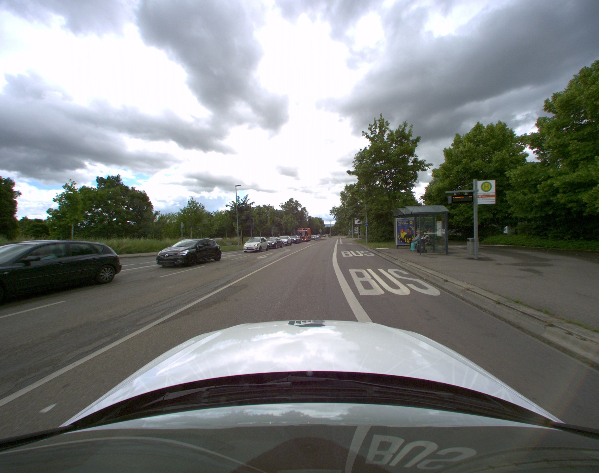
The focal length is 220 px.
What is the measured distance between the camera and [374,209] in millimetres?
25902

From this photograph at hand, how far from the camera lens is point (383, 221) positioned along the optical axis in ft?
82.7

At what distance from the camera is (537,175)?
47.0 ft

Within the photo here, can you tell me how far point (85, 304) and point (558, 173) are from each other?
21.6 m

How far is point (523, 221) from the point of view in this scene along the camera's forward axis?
20.4 m

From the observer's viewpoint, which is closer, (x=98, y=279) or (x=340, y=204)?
(x=98, y=279)

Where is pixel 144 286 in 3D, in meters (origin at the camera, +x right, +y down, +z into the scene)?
(-4.71, 1.51, 6.64)

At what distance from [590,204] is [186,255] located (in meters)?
20.1

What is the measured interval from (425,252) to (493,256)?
338cm

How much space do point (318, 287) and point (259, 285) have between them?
1777 millimetres

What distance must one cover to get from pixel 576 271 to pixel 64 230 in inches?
1508

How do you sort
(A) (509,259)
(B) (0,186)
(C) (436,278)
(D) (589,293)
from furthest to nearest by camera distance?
(B) (0,186) → (A) (509,259) → (C) (436,278) → (D) (589,293)

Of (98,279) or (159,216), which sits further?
(159,216)

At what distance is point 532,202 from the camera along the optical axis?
1472 centimetres

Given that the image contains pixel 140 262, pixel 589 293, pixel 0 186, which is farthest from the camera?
pixel 0 186

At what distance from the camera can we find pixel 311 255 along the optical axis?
1571 cm

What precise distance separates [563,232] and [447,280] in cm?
1501

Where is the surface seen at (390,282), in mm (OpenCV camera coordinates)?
(2595, 1404, 6677)

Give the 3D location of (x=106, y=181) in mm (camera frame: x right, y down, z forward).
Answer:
(-24156, -6474, 27457)

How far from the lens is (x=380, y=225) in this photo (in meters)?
25.9

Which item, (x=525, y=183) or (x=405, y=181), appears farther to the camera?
(x=405, y=181)

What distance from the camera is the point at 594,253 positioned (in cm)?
1026

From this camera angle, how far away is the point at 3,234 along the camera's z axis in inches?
748
